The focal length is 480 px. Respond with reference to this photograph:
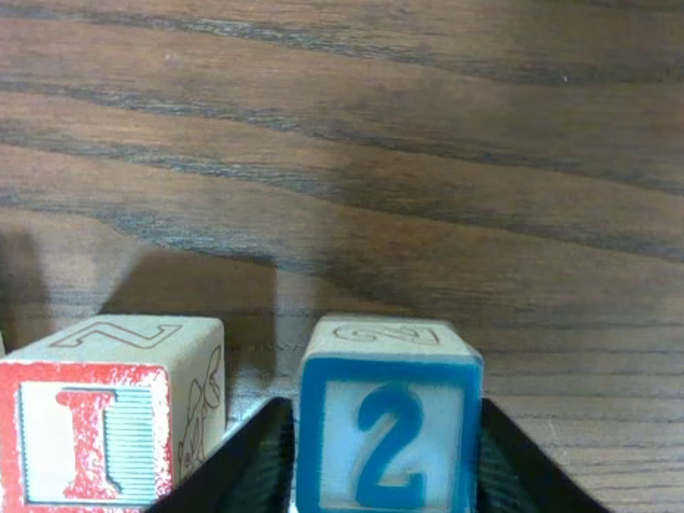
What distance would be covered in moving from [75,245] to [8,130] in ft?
0.094

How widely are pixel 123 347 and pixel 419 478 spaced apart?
2.26 inches

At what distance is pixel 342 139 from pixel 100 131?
0.174 feet

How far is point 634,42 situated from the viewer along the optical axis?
98 mm

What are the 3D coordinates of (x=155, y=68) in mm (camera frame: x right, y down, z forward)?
(-40, -41, 106)

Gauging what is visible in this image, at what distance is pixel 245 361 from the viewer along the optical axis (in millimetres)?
113

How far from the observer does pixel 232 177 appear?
0.108 meters

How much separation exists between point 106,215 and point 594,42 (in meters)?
0.114

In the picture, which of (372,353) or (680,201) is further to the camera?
(680,201)

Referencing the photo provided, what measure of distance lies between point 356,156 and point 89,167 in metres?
0.059

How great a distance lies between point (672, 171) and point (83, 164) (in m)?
0.131

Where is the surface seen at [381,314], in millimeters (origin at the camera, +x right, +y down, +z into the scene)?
(9, 13, 110)

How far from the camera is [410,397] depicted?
0.077m

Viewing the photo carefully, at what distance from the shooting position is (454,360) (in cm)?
7.7

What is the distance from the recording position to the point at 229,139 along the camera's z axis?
107 mm

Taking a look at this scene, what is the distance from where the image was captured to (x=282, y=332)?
0.112 meters

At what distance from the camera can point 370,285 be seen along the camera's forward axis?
109mm

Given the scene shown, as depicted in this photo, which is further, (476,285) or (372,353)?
(476,285)

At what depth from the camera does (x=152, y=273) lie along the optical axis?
0.367 feet

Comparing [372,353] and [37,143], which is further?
[37,143]

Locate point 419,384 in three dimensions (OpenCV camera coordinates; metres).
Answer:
(0.013, 0.021, 0.076)
